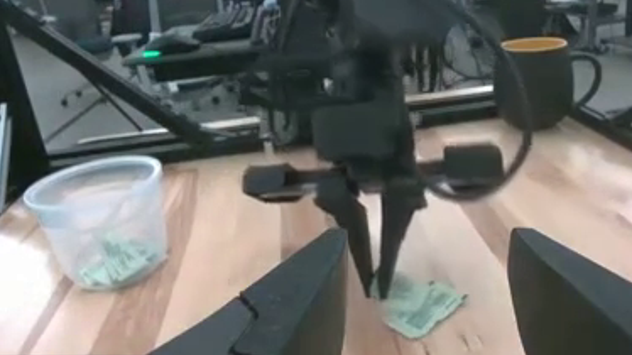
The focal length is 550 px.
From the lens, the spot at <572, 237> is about 46 centimeters away.
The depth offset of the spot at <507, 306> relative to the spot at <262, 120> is -40 centimeters.
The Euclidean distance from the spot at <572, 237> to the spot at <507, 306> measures 12 centimeters.
